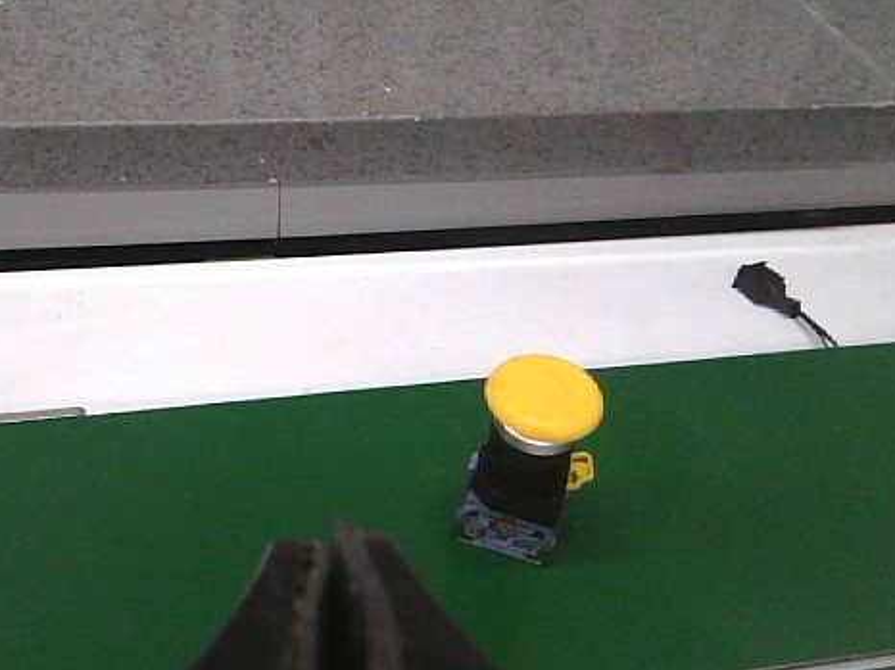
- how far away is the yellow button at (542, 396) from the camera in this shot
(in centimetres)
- I'd estimate 30.7 cm.
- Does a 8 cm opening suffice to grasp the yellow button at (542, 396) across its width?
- yep
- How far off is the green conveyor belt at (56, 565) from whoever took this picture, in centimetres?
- 33.9 cm, roughly.
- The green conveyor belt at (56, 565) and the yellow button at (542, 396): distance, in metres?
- My estimate is 0.181 m.
